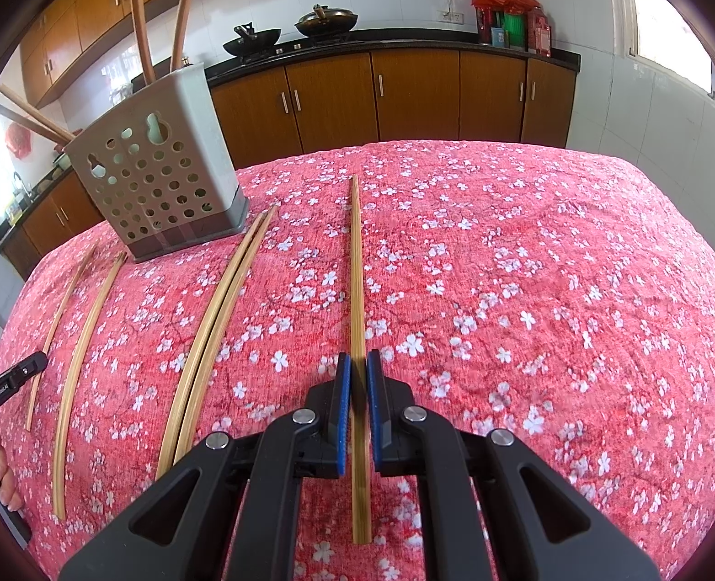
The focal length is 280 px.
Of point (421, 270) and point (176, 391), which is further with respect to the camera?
point (421, 270)

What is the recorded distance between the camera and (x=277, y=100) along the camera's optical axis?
3.454 feet

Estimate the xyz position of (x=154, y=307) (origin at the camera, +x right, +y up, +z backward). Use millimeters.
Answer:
(-152, -13, -171)

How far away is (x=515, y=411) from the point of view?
0.10m

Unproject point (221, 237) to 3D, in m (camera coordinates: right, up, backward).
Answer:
(-0.116, 0.045, -0.218)

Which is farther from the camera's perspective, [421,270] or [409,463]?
[421,270]

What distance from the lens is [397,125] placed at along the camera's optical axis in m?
1.20

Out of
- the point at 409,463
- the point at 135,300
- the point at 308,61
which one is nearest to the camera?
the point at 409,463

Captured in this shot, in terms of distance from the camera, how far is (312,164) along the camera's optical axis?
285 mm

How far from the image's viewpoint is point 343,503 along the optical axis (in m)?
0.09

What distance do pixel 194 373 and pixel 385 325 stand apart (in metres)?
0.11

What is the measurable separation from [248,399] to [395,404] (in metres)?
0.08

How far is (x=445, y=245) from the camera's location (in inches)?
7.08

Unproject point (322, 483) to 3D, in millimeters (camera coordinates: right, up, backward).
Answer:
(-14, -80, -96)

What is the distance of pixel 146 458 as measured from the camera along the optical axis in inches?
3.96

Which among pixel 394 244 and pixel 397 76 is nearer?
pixel 394 244

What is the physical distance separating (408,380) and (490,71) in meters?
1.51

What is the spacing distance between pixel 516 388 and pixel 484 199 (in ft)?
0.55

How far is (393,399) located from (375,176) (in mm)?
218

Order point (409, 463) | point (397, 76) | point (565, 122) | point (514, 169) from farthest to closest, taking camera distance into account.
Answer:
1. point (565, 122)
2. point (397, 76)
3. point (514, 169)
4. point (409, 463)

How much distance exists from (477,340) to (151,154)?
0.25m

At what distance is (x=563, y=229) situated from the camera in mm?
182

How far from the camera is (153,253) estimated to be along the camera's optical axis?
0.711ft
